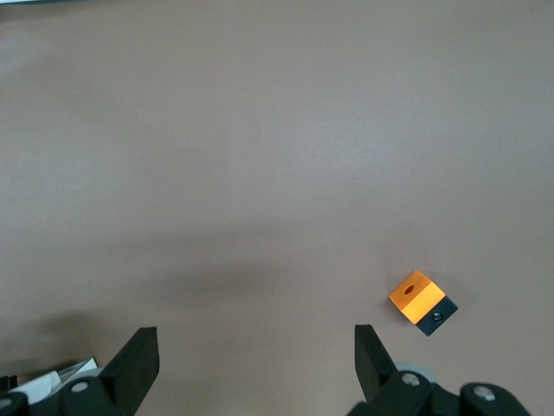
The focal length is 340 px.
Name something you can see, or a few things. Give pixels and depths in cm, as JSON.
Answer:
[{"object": "orange block", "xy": [415, 295], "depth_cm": 54.9}]

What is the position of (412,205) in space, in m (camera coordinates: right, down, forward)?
(0.241, -0.006, 0.604)

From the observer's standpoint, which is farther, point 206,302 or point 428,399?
point 206,302

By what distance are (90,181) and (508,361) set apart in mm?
857

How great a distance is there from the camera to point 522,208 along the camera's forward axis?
1.952 feet

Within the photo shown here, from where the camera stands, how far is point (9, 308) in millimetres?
657

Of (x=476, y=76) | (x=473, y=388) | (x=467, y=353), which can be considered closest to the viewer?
(x=473, y=388)

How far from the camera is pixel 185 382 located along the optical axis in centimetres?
65.8

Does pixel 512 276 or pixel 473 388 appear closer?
pixel 473 388

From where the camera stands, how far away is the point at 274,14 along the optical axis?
0.580m

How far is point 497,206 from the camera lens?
597mm

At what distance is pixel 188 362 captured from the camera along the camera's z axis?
653mm

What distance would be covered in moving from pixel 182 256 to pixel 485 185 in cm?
56.8

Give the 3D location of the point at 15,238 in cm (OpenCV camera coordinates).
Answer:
(-51.2, 5.7, 64.3)

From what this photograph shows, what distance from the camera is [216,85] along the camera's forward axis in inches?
23.54

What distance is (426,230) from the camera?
0.607m

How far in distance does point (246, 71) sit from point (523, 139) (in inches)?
19.79

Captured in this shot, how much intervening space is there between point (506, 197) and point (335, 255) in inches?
12.71
